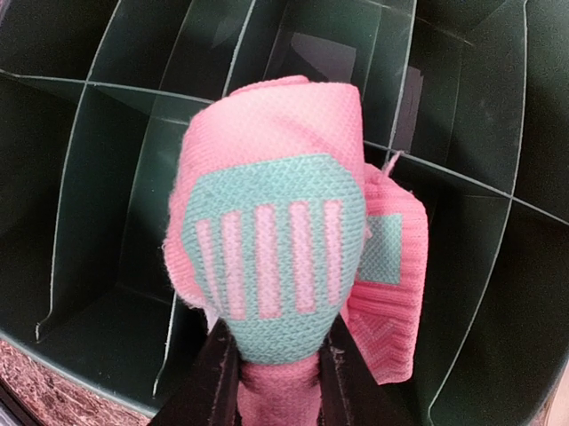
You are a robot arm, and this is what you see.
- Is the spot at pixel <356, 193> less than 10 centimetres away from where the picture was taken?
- yes
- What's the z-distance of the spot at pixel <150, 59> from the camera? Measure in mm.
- The camera is 142 millimetres from the spot at pixel <150, 59>.
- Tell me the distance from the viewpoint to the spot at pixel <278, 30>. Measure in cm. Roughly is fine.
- It's 16 centimetres away.
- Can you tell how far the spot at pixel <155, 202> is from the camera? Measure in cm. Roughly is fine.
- That's 17 centimetres.
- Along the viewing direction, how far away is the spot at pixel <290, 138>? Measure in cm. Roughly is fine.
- Maybe 7 centimetres.
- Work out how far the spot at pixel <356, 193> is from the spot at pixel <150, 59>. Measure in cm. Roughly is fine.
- Approximately 14 centimetres.
